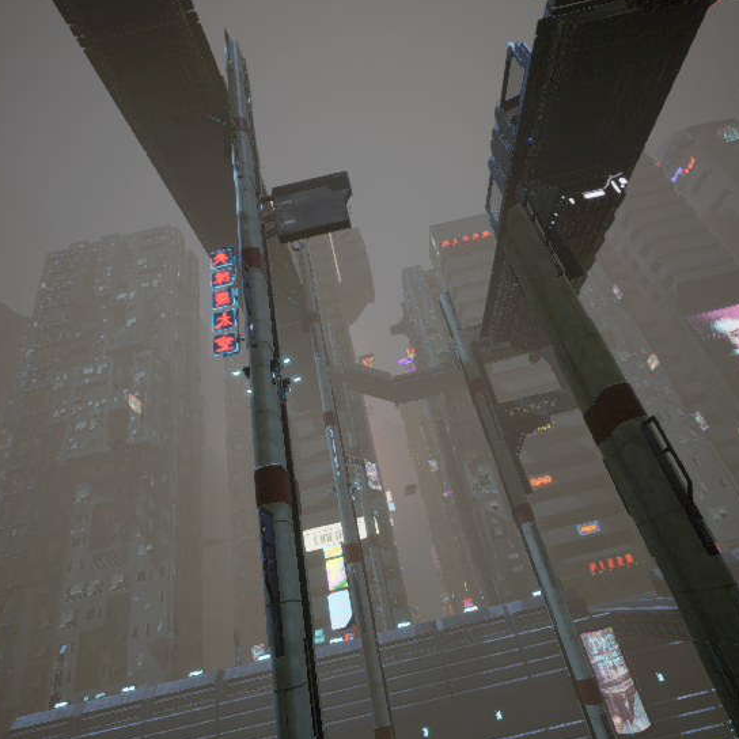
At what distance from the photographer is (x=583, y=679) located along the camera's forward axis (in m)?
21.4

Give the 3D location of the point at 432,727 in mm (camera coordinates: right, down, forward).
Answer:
(4652, 26428, 31030)

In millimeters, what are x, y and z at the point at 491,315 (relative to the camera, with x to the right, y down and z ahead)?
(7660, -3318, 27420)

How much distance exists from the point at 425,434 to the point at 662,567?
66.3 meters

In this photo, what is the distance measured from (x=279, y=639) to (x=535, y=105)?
1920cm

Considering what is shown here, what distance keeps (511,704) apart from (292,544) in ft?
99.8

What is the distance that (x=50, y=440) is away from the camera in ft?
203

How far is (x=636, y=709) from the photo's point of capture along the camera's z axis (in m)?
30.0

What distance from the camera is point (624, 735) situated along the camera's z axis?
28769mm

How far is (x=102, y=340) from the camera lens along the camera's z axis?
7152 cm

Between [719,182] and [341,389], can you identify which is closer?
[341,389]

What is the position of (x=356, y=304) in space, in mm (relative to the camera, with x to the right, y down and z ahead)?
(-2295, -11361, 78253)

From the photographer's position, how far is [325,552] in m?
26.5

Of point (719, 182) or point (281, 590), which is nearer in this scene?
point (281, 590)

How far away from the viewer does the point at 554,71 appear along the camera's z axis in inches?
594

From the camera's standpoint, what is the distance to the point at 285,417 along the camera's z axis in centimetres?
1444

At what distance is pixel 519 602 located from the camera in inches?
1377

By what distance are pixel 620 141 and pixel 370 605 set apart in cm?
2603

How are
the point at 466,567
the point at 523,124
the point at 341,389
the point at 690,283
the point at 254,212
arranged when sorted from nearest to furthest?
1. the point at 523,124
2. the point at 254,212
3. the point at 341,389
4. the point at 690,283
5. the point at 466,567

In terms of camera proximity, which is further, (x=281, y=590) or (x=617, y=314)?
(x=617, y=314)

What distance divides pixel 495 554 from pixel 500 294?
3219 cm

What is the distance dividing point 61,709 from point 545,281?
4851 centimetres

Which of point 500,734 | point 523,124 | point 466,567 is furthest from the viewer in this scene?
point 466,567
